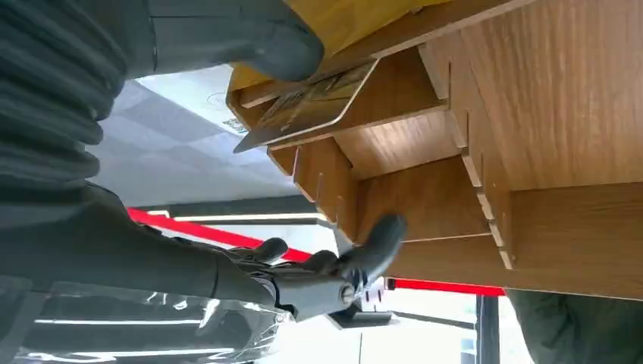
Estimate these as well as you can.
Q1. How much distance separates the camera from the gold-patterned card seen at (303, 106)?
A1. 12.5 centimeters

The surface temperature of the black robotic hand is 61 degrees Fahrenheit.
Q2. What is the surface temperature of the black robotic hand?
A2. 61 degrees Fahrenheit

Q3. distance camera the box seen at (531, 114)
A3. 16.1 centimeters

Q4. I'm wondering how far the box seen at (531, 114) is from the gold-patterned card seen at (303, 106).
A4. 11.6 centimeters

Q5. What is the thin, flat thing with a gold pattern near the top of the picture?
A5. It looks like a thin card with a gold pattern and a pale edge.

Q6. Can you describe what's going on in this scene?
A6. A black robotic hand is next to a brown wooden structure divided into compartments, with a thin patterned card resting at its edge. Behind it are a grey tiled surface, a red strip and bright light that looks like it comes from windows. Something dark green is partly visible in the lower right corner.

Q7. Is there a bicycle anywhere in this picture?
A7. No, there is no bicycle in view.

